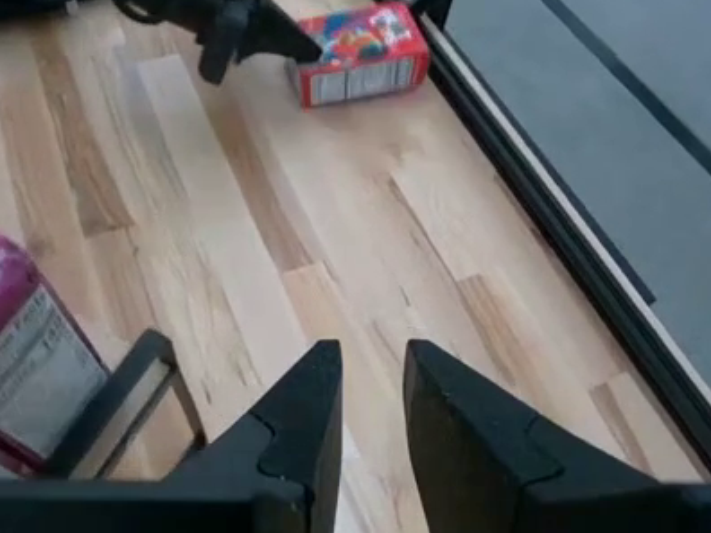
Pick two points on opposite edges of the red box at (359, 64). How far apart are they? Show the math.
Actual span ≈ 8.5 cm
Opposite edges: (350, 11), (365, 98)
Span in the image = sqrt((365 - 350)^2 + (98 - 11)^2) = 88 px
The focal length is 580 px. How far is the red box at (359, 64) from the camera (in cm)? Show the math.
Depth = focal length * actual span / span in the image = 580 * 8.5 / 88 = 56.0 cm
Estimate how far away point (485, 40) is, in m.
2.025
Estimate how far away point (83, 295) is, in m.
0.440
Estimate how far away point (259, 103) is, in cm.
55.8
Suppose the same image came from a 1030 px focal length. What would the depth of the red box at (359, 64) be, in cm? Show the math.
Depth = focal length * actual span / span in the image = 1030 * 8.5 / 88 = 99.5 cm
